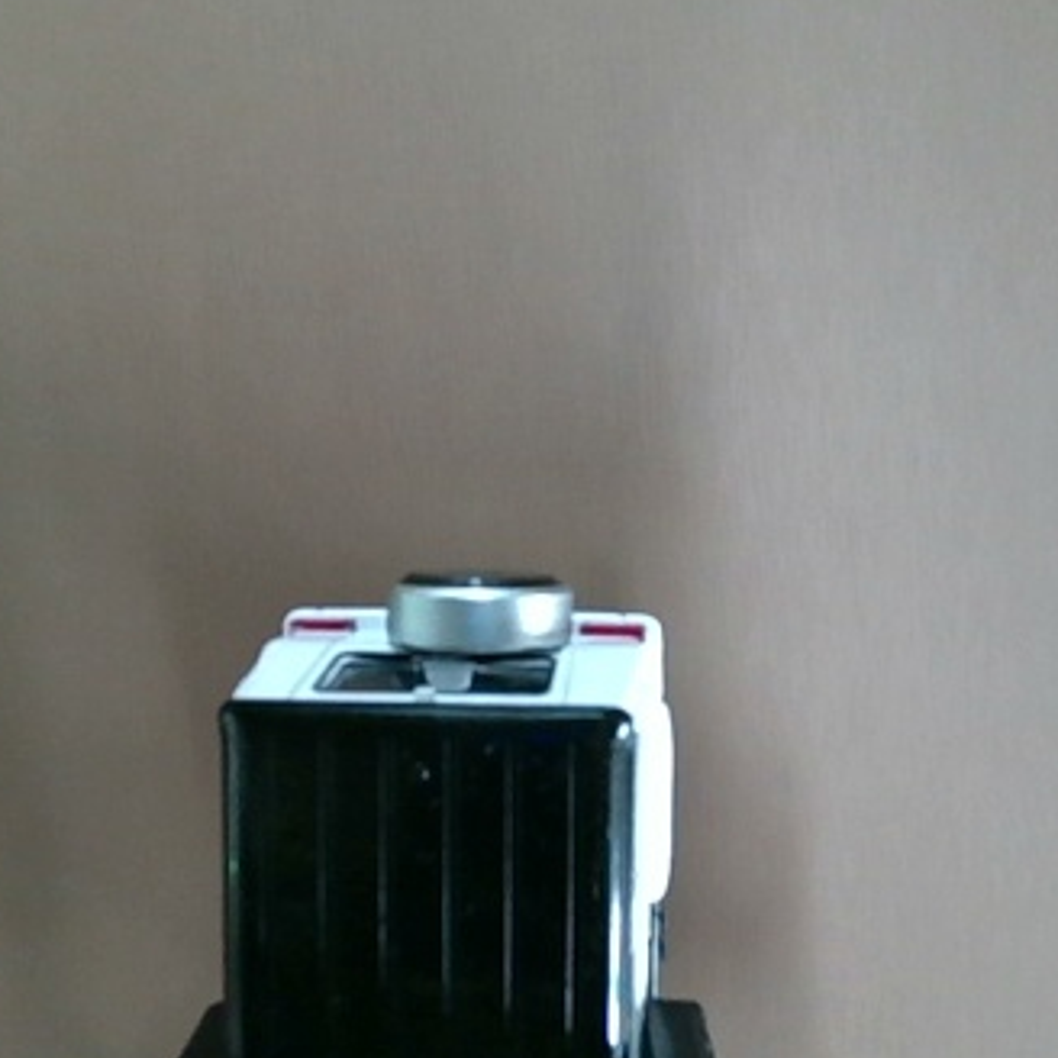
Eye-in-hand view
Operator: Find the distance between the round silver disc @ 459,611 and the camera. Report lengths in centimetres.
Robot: 12.9 cm
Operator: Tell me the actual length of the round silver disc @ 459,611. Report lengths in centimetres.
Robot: 2.0 cm
